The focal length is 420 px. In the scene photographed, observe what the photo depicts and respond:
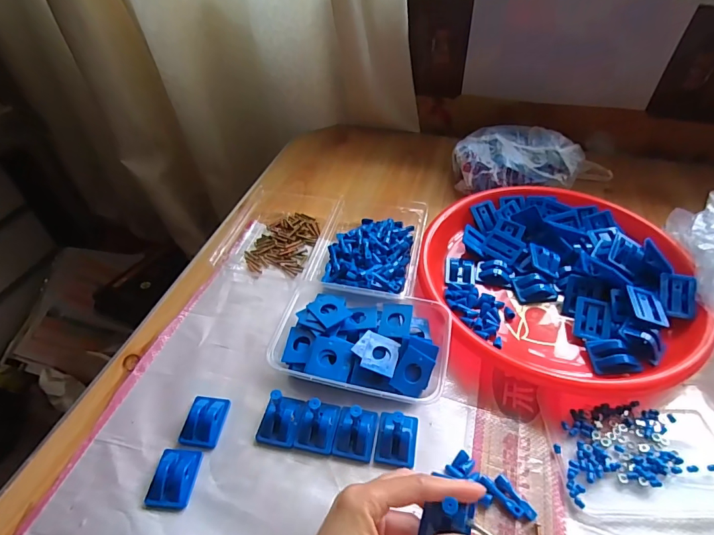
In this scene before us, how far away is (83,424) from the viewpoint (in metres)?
0.385

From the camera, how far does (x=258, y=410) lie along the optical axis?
1.291 feet

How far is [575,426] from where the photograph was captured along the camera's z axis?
1.214 ft

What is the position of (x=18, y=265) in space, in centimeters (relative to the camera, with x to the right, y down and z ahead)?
(-82.3, -0.4, 102.2)

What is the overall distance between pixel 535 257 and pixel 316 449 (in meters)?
0.322

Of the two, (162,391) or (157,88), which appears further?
(157,88)

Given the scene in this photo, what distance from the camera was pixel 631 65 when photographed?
64.7 cm

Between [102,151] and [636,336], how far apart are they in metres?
1.073

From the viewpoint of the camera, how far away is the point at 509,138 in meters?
0.629

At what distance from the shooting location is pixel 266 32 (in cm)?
67.9

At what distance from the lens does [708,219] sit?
419mm

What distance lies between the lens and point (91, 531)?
0.324 meters

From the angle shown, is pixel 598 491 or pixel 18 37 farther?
pixel 18 37

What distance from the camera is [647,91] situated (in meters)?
0.649

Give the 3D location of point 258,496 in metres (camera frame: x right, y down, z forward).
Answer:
(-0.080, 0.186, 0.342)

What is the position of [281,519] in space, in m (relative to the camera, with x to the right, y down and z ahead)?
(-0.059, 0.197, 0.328)

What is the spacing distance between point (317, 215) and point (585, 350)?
0.371 metres

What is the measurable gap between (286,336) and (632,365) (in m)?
0.333

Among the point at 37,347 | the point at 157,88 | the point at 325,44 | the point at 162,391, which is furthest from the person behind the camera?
the point at 37,347

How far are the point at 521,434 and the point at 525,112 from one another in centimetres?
56.7

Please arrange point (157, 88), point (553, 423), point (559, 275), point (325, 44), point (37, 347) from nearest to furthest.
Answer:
point (553, 423), point (559, 275), point (325, 44), point (157, 88), point (37, 347)

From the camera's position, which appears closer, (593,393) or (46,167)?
(593,393)

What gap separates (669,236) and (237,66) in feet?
2.492
